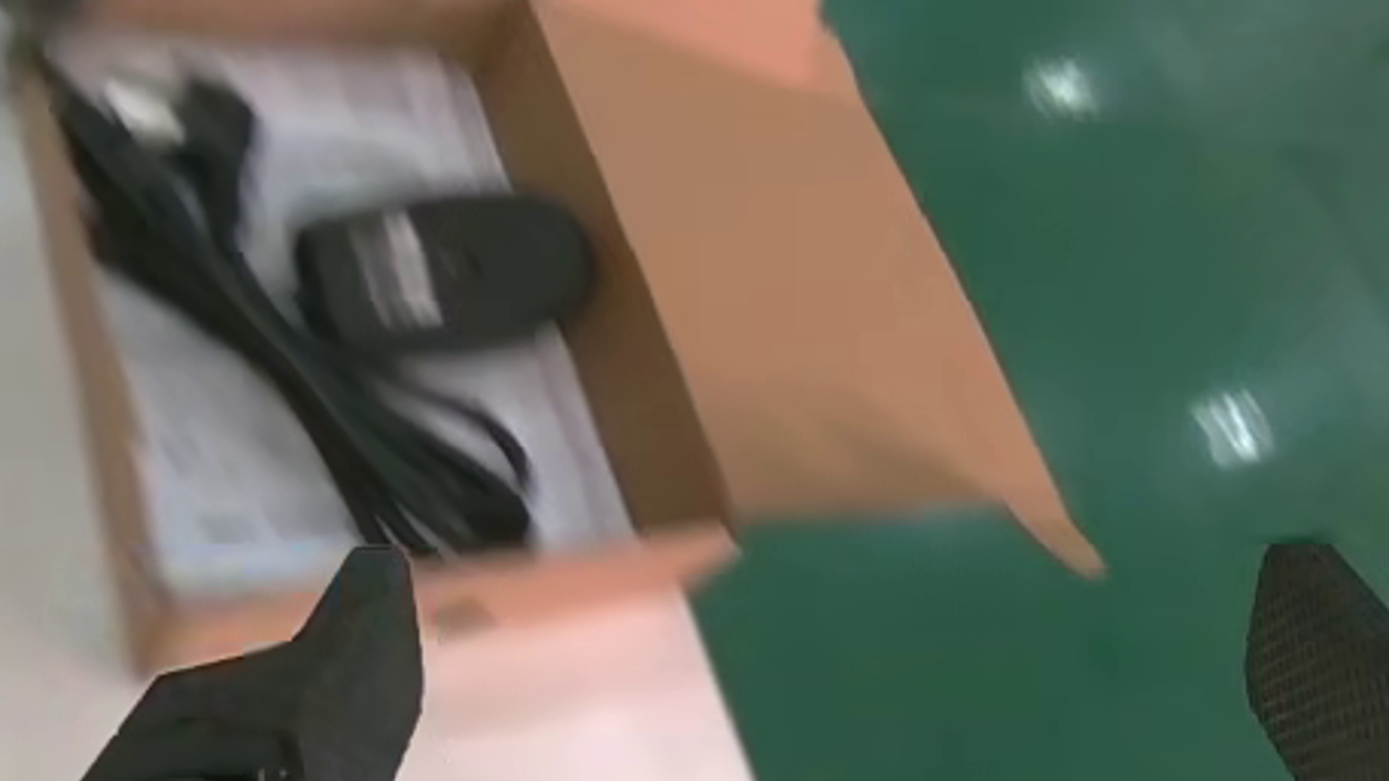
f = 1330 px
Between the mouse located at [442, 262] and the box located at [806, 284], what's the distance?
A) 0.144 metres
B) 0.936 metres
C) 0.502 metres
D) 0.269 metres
A
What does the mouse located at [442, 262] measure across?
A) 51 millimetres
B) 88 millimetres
A
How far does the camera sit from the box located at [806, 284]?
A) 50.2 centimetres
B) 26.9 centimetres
A
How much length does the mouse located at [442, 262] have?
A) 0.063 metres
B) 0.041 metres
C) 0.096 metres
C
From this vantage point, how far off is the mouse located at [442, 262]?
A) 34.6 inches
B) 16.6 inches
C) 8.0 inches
B
